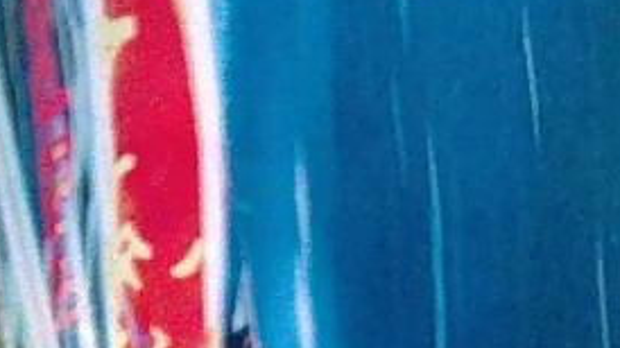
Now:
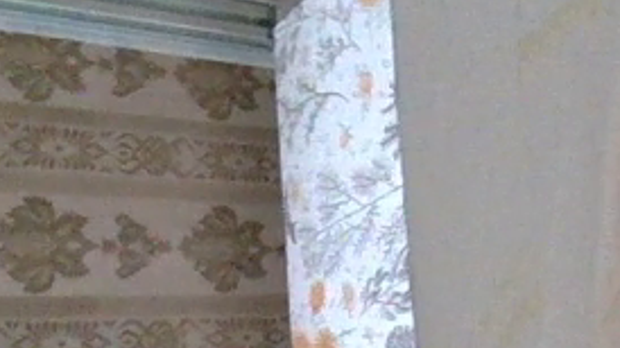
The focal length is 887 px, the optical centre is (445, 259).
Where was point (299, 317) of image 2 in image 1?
out of view
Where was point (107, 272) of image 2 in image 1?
out of view
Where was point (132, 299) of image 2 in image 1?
out of view
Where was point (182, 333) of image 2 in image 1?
out of view
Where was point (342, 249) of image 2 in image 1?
out of view
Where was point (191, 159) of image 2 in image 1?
out of view
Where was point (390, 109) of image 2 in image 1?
out of view
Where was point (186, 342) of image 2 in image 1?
out of view
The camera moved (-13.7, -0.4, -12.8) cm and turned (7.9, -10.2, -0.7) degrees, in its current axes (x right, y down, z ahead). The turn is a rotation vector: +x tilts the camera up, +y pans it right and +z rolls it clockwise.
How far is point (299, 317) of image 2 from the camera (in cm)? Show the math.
Match in image 1: out of view, so can't triangulate
Depth ≈ 62.1 cm
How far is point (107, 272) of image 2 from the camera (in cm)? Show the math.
Match in image 1: out of view, so can't triangulate
Depth ≈ 64.1 cm
